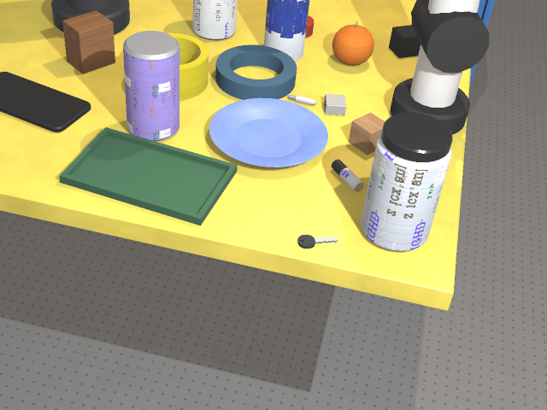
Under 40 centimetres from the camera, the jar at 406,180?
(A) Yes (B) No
B

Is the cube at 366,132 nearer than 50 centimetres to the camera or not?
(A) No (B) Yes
A

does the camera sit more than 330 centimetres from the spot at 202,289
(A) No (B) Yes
A

